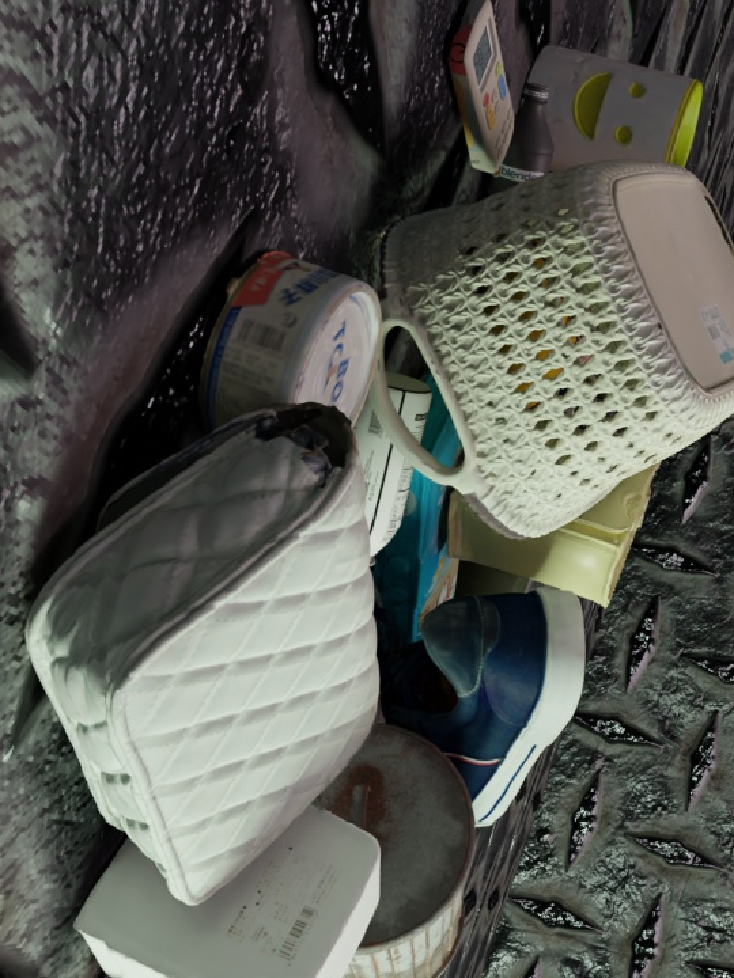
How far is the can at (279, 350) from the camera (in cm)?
51.5
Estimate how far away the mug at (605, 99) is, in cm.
83.7
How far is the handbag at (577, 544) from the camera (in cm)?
81.2
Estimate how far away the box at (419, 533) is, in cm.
82.8
